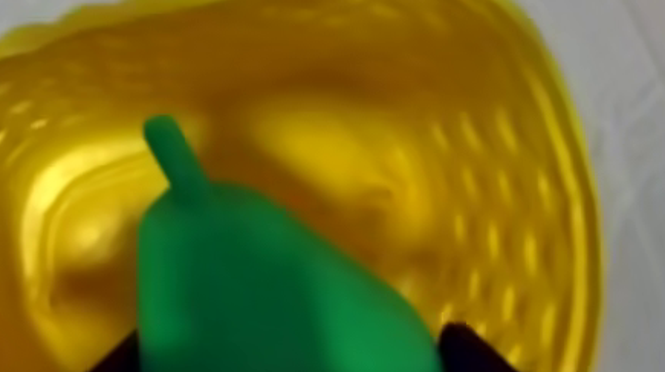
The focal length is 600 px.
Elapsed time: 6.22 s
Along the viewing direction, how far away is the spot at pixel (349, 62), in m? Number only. 0.224
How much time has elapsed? The elapsed time is 6.22 s.
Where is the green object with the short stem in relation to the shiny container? The green object is in or just above the yellow container.
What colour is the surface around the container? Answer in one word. White
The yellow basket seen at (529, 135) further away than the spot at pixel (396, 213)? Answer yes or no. no
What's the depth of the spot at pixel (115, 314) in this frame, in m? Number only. 0.229
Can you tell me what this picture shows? It is a blurry close-up of a green, pear-shaped object with a stem, over a shiny yellow basket-like container on a pale surface.
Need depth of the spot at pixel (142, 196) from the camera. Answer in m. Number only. 0.228
